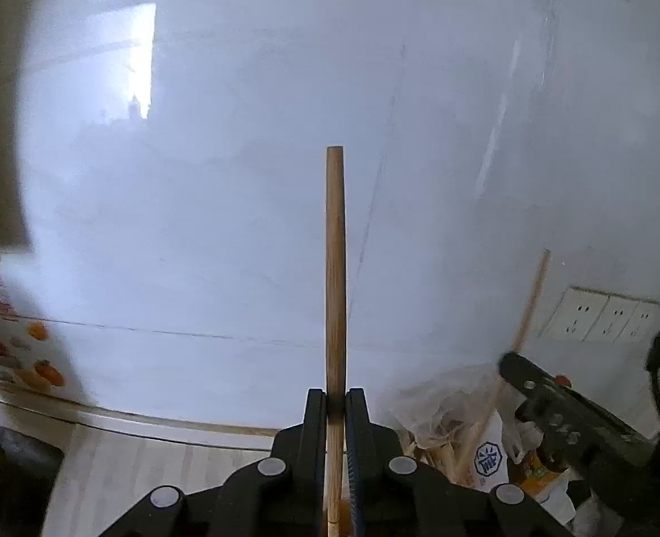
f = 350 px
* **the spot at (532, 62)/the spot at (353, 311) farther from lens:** the spot at (353, 311)
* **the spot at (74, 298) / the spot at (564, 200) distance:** 55.9 centimeters
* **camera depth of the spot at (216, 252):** 31.6 centimeters
